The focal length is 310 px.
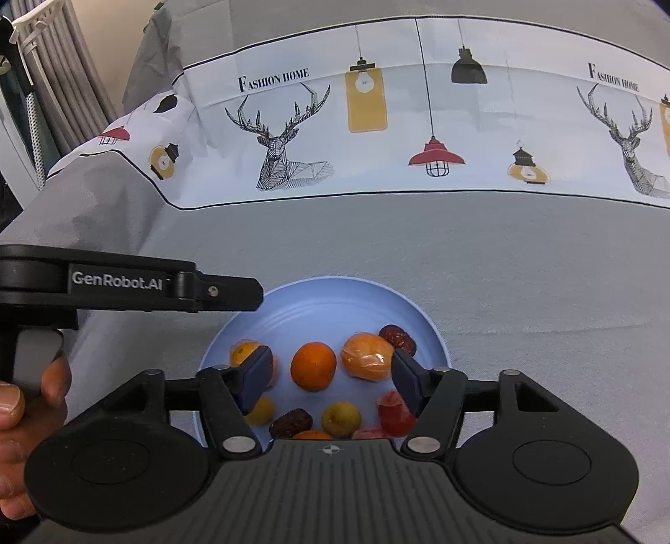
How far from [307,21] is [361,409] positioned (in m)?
0.551

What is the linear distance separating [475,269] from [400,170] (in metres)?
0.198

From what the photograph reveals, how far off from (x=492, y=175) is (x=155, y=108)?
0.621 metres

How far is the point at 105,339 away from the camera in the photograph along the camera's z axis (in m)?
0.314

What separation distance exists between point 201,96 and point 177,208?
223mm

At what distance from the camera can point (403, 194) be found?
1.250 feet

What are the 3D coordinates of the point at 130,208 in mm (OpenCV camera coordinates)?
(-305, -110, 394)

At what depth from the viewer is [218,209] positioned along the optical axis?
17.68 inches

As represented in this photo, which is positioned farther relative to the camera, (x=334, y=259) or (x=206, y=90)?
(x=206, y=90)

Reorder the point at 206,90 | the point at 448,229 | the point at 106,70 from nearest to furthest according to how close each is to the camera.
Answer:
the point at 448,229 → the point at 206,90 → the point at 106,70

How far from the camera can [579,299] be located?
0.228 m

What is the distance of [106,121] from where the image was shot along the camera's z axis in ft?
2.358

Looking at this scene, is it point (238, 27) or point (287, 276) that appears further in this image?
point (238, 27)

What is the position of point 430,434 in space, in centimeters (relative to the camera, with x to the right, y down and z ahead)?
(2.2, 3.4, 6.1)

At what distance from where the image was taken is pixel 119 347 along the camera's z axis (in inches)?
11.88

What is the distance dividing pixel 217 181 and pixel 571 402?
1.867 feet

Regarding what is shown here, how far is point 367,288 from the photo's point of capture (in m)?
0.265

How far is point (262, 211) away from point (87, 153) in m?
0.331

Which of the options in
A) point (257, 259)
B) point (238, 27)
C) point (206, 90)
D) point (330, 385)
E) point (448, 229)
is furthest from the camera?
point (206, 90)

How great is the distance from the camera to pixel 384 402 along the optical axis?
192 millimetres

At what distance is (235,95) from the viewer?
465 mm

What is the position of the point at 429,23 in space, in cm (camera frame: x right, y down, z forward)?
(14.9, -39.8, 34.4)
